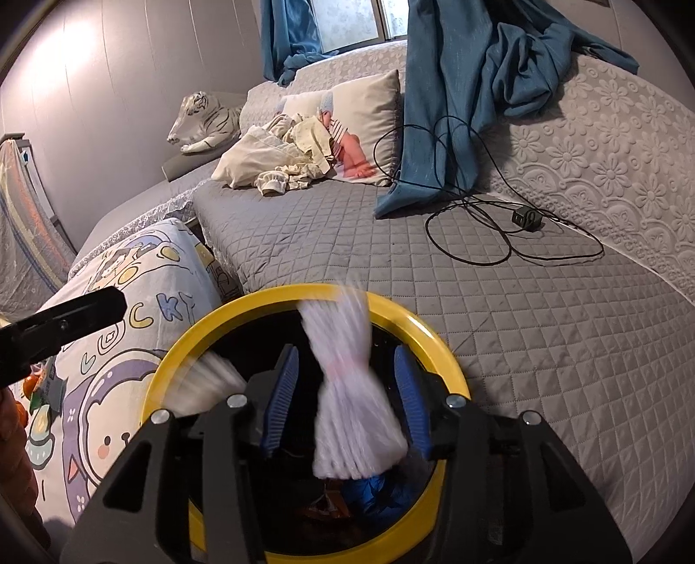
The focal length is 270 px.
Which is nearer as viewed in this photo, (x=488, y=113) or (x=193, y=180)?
(x=488, y=113)

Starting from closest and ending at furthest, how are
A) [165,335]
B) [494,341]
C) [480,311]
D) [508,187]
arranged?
1. [165,335]
2. [494,341]
3. [480,311]
4. [508,187]

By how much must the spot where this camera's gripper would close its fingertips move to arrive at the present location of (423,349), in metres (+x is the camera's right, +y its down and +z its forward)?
(0.063, 0.020, 0.084)

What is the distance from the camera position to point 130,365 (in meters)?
0.203

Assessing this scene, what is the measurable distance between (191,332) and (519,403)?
1.186 ft

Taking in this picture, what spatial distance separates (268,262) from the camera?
0.538 metres

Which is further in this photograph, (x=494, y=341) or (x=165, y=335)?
(x=494, y=341)

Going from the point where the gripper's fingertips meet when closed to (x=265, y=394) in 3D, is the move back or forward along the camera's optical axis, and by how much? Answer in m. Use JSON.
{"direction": "back", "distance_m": 0.048}

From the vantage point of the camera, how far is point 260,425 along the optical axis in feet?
0.222

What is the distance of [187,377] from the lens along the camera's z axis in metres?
0.205

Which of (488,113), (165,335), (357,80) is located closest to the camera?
(165,335)

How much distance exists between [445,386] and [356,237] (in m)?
0.462

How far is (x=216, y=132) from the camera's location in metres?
1.640

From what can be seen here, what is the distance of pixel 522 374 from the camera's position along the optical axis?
10.14 inches

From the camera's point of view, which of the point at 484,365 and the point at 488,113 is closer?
the point at 484,365

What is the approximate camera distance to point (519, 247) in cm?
44.5

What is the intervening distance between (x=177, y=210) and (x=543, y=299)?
1.505 metres

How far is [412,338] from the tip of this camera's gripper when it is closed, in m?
0.111

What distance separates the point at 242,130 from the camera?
175.1 centimetres

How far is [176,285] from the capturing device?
14.13 inches

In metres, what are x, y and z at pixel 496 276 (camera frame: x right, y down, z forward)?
(0.247, -0.010, 0.395)

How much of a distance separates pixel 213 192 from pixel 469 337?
105.9 centimetres

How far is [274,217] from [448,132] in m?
0.527

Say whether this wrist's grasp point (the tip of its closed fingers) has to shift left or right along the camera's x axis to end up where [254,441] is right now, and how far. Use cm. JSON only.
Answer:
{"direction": "left", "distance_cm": 2.7}

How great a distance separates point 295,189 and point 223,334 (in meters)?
0.652

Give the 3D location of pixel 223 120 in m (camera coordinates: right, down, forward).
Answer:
(-0.965, -1.264, 1.642)

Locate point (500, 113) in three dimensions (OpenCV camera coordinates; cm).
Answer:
(37.7, -41.6, 48.1)
